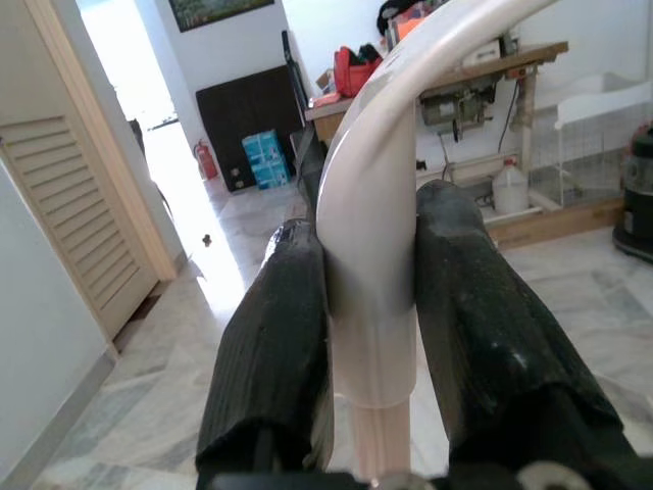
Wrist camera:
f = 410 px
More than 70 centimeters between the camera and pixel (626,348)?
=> Yes
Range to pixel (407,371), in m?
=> 0.103 meters
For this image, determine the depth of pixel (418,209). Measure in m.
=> 0.088 meters
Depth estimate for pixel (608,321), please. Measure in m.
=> 1.149 meters
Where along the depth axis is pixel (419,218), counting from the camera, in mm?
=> 86 millimeters
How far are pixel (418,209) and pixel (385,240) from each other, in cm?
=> 1.4 centimeters
